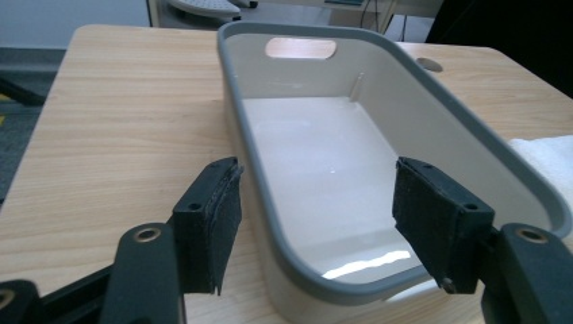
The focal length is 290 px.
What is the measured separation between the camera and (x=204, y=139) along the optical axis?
0.29m

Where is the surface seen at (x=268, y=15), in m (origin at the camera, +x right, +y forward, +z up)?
(-0.126, 1.985, 0.998)

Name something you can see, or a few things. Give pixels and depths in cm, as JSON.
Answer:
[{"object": "grey-rimmed plastic tub", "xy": [318, 284], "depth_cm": 12.3}]

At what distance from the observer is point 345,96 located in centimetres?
38.5

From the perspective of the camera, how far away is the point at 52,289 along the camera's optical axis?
0.18 m

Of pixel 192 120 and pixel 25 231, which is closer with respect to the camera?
pixel 25 231

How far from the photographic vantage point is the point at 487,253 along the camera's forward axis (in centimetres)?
6.7

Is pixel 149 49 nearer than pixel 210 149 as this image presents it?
No

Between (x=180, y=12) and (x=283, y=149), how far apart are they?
184.3 cm

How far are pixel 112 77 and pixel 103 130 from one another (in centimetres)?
9.3

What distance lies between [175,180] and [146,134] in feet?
0.22

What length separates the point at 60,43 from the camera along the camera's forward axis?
1159 mm

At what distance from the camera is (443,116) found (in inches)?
10.46

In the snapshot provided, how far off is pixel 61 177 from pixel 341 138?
0.26 meters

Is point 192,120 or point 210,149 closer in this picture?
point 210,149

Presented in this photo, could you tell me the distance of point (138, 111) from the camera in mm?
305

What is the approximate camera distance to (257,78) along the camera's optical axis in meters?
0.33

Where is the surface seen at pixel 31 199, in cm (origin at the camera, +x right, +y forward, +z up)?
(-19.1, 21.8, -2.8)
